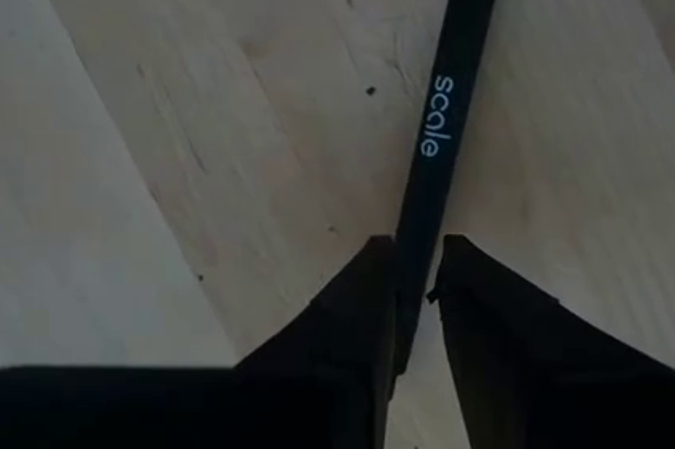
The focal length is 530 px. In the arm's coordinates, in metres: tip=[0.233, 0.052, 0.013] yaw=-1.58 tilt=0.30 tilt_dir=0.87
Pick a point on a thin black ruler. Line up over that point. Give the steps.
Thin black ruler: pixel (441, 114)
Spot straight below the gripper: (412, 248)
Error right in the picture ≈ 0.005 m
Error up in the picture ≈ 0.028 m
Picture right, in the arm's axes = (cos(yaw), sin(yaw)) = (cos(-1.58), sin(-1.58)) = (-0.009, -1.000)
Picture up, in the arm's axes = (-sin(yaw), cos(yaw)) = (1.000, -0.009)
Move = error right × picture right + error up × picture up = 0.005 × (-0.009, -1.000) + 0.028 × (1.000, -0.009) = (0.028, -0.005) m
Goal = tip + move = (0.233, 0.052) + (0.028, -0.005) = (0.261, 0.047) m
Distance to move = √(0.028² + (-0.005)²) = 0.028 m
Lined up before the move (within 0.02 m)? 0.028 ≥ 0.02, so no
